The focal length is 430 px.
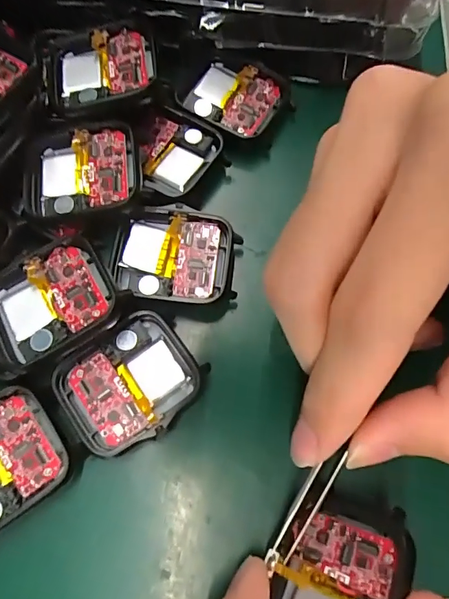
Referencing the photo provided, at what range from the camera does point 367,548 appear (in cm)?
11.7

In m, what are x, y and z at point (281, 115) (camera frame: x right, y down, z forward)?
(0.024, -0.078, 0.183)

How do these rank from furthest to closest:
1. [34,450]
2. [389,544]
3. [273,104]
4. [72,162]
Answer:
[273,104] > [72,162] > [34,450] > [389,544]

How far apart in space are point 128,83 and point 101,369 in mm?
106

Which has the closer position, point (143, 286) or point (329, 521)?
point (329, 521)

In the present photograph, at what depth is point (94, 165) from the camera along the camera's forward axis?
0.160 meters

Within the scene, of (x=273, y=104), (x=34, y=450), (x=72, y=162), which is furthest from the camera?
(x=273, y=104)

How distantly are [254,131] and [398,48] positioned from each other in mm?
67

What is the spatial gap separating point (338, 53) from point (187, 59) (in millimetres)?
65

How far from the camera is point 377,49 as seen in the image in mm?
177

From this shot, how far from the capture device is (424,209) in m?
0.094

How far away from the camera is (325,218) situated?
0.107 meters

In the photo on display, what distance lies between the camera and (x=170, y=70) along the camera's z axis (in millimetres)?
198

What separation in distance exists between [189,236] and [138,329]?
0.040 m

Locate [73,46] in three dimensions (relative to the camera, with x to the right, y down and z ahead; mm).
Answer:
(-60, -101, 173)

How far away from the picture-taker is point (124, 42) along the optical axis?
0.169 m

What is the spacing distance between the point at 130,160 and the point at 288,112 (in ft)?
0.243

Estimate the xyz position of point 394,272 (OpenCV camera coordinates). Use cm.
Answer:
(3.8, -0.6, 9.8)

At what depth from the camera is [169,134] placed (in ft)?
0.587

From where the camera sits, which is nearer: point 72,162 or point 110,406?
point 110,406

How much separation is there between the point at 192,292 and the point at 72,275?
4.1 cm

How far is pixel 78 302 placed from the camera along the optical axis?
14.3cm

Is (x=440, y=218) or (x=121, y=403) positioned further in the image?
(x=121, y=403)
